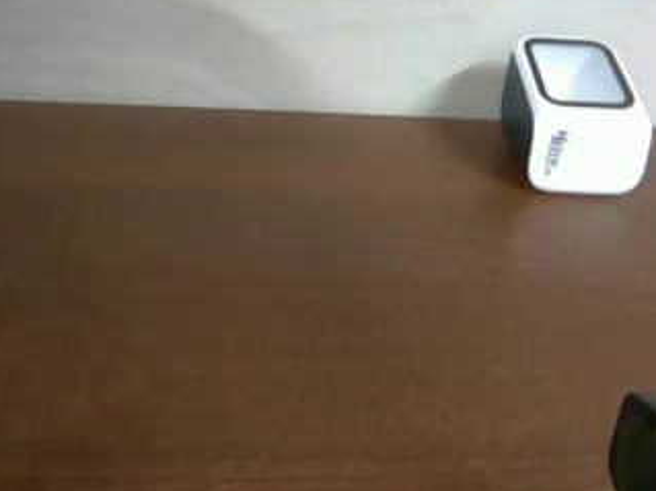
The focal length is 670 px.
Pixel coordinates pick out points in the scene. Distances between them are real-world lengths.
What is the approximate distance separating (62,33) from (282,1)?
20.0cm

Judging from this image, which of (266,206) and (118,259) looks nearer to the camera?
(118,259)

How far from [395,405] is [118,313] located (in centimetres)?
15.9

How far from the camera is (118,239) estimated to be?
428 millimetres

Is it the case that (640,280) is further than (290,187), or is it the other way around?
(290,187)

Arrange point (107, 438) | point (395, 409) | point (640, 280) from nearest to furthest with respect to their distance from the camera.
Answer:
point (107, 438) < point (395, 409) < point (640, 280)

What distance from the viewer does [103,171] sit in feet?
1.65

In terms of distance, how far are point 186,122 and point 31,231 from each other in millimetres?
200

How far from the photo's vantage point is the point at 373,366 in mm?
353

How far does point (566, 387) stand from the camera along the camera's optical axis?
0.35 metres

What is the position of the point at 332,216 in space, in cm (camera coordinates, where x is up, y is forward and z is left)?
(2.1, 47.3, -0.2)

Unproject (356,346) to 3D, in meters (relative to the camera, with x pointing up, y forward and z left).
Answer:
(-0.054, 0.366, -0.015)

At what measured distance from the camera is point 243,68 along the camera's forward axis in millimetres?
604

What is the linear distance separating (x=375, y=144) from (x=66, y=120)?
0.27m

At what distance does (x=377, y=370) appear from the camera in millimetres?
351

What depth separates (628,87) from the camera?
0.53 m

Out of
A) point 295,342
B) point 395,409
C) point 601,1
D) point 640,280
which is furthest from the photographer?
point 601,1

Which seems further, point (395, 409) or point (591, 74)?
point (591, 74)

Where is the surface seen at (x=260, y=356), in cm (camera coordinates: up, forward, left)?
(-5.7, 35.2, 3.6)

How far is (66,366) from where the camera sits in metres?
0.33

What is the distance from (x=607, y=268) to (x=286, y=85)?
322mm

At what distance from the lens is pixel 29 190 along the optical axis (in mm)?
471

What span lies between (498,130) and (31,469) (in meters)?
0.48
